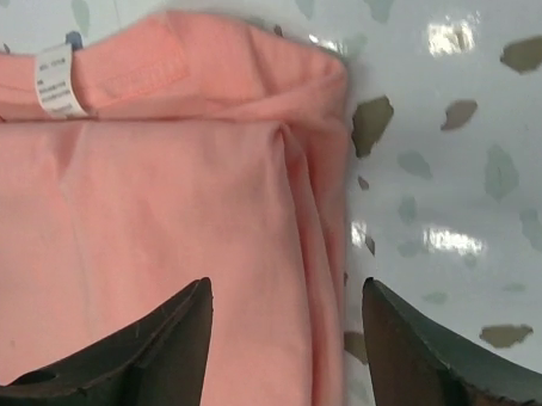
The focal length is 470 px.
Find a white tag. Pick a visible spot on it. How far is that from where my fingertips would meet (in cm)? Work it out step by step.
Where the fingertips would meet: at (285, 288), depth ≈ 14.9 cm
White tag: at (56, 96), depth ≈ 22.1 cm
Ahead = object depth − fingertip depth = 22.1 − 14.9 = 7.2 cm
Right of the fingertips ≈ -10.9 cm
Down from the fingertips ≈ -8.2 cm
Distance = √(ahead² + right² + down²) = √(7.2² + (-10.9)² + (-8.2)²) = 15.4 cm
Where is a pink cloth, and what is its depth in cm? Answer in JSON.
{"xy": [202, 170], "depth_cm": 17.2}
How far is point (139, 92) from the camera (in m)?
0.21
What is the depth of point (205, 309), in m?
0.13
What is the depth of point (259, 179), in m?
0.17
